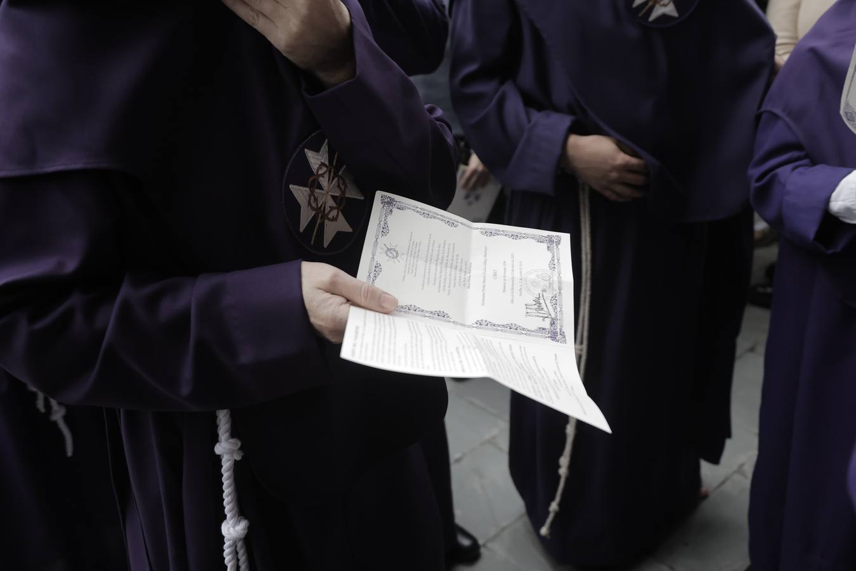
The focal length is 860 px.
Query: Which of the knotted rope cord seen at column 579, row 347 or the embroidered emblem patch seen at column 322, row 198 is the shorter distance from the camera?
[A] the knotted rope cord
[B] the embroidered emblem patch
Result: [B] the embroidered emblem patch
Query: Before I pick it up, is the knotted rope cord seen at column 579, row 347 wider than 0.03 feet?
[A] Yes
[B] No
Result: [A] Yes
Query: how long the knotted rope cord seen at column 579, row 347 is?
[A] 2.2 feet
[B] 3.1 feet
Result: [A] 2.2 feet
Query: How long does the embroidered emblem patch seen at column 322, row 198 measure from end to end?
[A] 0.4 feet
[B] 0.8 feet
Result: [A] 0.4 feet
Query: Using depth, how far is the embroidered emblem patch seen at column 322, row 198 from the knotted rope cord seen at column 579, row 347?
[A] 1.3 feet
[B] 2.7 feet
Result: [B] 2.7 feet
